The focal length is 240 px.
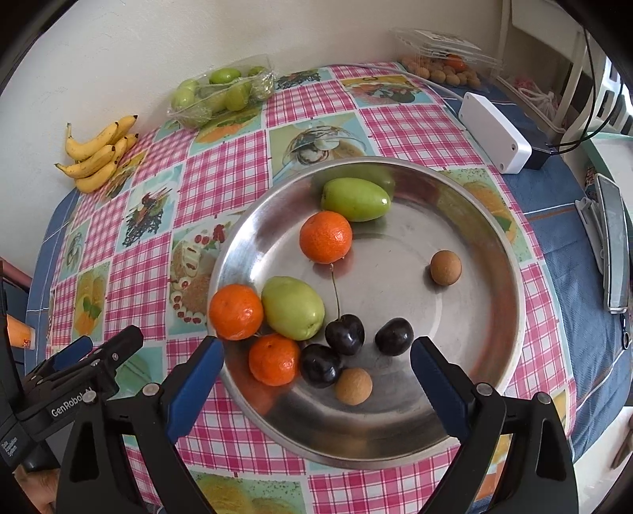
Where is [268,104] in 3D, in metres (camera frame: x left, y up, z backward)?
(0.075, 0.264, -0.313)

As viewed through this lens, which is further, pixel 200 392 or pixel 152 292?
pixel 152 292

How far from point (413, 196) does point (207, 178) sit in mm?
239

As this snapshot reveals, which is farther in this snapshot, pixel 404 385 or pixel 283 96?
pixel 283 96

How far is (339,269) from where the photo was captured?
0.643ft

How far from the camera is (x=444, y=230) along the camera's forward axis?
183 millimetres

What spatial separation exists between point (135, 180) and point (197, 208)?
7.84 inches

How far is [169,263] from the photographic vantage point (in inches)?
9.05

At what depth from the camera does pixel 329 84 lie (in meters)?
0.31

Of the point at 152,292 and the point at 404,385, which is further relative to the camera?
the point at 152,292

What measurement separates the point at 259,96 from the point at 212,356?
1.221ft

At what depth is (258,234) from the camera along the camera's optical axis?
20.4 centimetres

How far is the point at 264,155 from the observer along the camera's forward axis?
10.28 inches

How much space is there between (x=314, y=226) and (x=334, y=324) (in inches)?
2.77

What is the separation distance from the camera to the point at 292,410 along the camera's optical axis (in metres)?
0.15

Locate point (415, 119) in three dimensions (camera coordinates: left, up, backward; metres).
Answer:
(-0.129, 0.196, -0.249)

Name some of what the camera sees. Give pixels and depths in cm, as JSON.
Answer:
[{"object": "orange", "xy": [273, 359], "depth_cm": 14.9}, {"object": "brown fruit", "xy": [353, 386], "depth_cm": 14.3}, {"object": "cherries", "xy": [345, 334], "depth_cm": 15.5}]

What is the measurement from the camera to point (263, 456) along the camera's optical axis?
0.15 m
